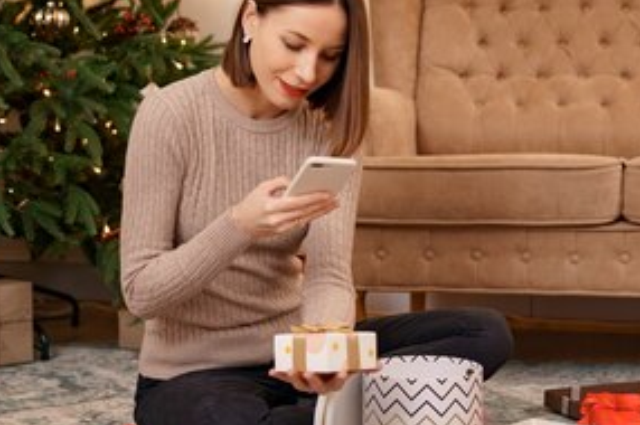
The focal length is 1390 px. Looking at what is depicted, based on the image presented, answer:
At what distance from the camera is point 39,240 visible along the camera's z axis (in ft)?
11.2

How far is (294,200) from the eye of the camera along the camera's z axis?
2.01 meters

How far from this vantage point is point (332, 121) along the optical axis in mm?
2247

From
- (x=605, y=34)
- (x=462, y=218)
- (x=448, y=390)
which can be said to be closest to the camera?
(x=448, y=390)

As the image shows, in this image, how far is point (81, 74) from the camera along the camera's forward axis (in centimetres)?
323

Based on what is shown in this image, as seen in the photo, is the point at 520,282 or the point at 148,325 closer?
the point at 148,325

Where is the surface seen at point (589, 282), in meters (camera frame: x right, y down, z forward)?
(0.60, 0.16, 3.06)

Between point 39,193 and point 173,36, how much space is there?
56 centimetres

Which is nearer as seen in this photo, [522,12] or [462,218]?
[462,218]

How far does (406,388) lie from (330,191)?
315mm

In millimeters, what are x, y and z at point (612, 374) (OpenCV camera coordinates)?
(659, 367, 3109)

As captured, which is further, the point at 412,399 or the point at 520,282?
the point at 520,282

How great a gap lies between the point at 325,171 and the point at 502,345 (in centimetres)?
66

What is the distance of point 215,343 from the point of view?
7.56ft

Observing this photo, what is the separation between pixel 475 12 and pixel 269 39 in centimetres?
172

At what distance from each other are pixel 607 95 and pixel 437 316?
137cm

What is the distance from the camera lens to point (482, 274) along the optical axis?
3.10 meters

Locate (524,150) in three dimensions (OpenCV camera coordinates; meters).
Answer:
(0.53, -0.16, 3.60)

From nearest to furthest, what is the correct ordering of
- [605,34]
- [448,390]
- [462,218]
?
[448,390], [462,218], [605,34]

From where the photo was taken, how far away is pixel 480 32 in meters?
3.72

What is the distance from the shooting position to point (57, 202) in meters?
3.29

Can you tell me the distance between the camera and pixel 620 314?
384 centimetres

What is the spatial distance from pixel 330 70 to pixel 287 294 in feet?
1.40
